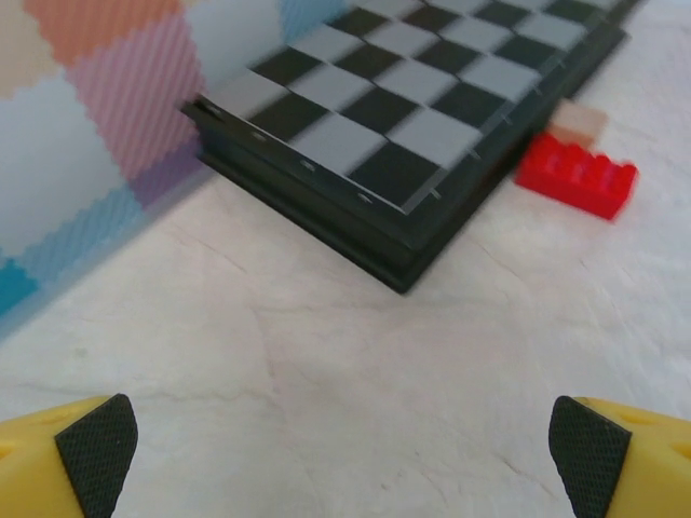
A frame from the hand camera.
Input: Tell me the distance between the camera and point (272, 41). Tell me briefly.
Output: Roughly 13.7 in.
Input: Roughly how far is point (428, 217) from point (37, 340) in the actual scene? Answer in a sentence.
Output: My estimate is 8.3 in.
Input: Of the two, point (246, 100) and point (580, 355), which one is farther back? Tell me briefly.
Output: Point (246, 100), by depth.
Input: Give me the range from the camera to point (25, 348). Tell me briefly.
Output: Somewhere near 8.5 in.
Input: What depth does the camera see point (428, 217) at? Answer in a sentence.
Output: I'd estimate 8.3 in.
